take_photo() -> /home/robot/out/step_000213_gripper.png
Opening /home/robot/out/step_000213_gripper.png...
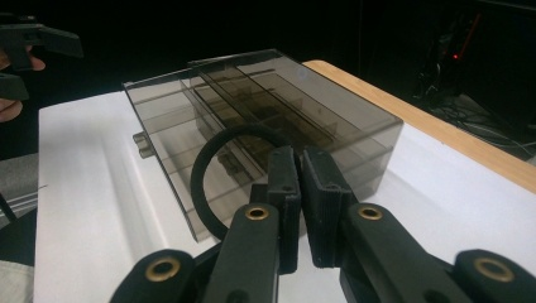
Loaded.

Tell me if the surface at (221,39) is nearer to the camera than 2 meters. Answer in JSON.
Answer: {"result": true}
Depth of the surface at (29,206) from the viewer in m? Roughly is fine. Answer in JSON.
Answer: {"result_m": 1.2}
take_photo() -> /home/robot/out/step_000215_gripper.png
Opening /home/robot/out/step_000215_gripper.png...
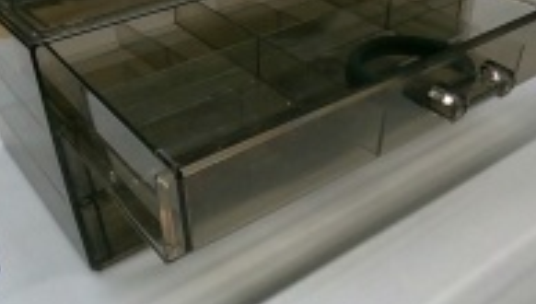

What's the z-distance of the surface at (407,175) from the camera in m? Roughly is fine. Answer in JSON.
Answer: {"result_m": 0.3}
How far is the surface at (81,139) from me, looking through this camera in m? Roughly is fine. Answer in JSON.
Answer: {"result_m": 0.2}
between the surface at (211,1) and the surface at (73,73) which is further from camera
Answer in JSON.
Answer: {"result": "surface at (211,1)"}
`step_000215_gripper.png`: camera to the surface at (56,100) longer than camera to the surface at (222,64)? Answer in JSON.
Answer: {"result": false}
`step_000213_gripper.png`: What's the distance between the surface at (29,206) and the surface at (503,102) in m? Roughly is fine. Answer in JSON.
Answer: {"result_m": 2.5}
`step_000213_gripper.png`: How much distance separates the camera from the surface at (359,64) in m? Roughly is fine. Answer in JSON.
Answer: {"result_m": 1.6}
